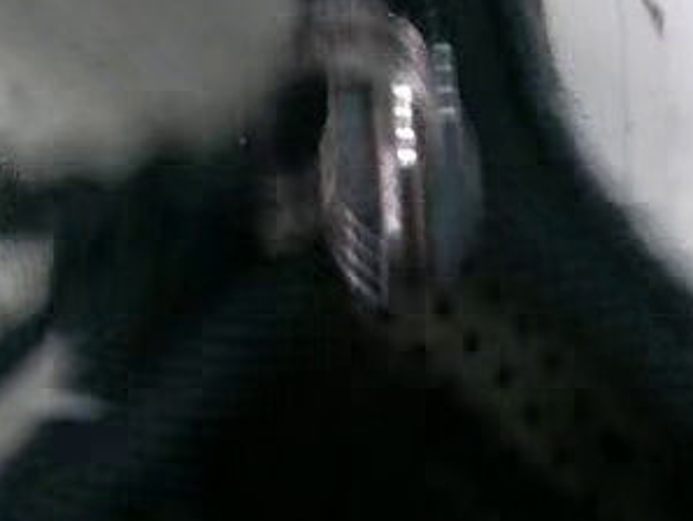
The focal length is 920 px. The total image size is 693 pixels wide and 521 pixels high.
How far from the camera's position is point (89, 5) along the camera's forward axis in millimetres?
163

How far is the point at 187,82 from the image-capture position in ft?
0.555

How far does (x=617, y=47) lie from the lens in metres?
0.252

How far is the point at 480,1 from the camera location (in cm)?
7.8

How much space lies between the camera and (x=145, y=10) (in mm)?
169

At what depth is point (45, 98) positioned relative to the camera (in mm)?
153

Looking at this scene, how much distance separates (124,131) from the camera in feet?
0.523

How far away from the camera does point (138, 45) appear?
166 mm
